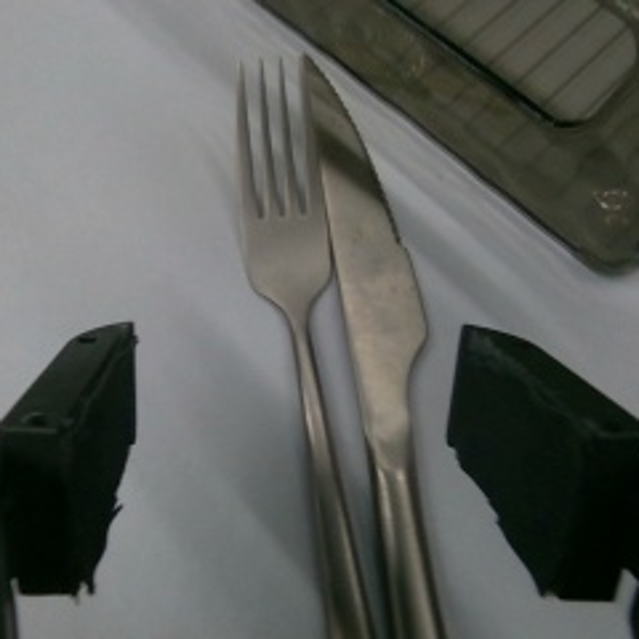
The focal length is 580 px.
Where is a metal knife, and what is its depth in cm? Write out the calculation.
Location: (379, 296)
Opposite edges: (353, 351), (424, 337)
Size in the image = √((424 - 353)² + (351 - 337)²) = 72 px
Physical size ≈ 1.8 cm
Distance = focal length × physical size / size in the image = 580 × 1.8 / 72 = 14.5 cm
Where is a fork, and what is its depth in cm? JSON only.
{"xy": [286, 246], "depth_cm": 15.6}
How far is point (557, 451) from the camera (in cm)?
7.1
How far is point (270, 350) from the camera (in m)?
0.15
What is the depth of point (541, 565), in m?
0.07
